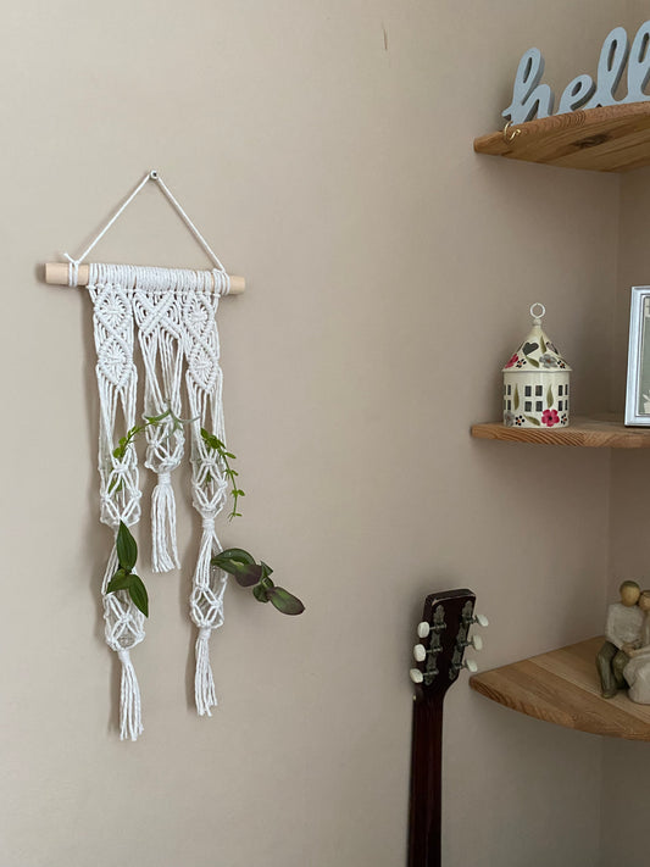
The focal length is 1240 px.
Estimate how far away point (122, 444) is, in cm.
160.7
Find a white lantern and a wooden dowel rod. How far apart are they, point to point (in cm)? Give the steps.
White lantern: at (537, 382), depth ≈ 187.6 cm
Wooden dowel rod: at (62, 277), depth ≈ 158.2 cm
Offset across the image ≈ 66.6 cm
Depth offset = 187.6 - 158.2 = 29.4 cm
Total distance = sqrt(offset across the image^2 + depth offset^2) = sqrt(66.6^2 + 29.4^2) = 72.8 cm
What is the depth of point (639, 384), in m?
1.839
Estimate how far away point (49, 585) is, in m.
1.626
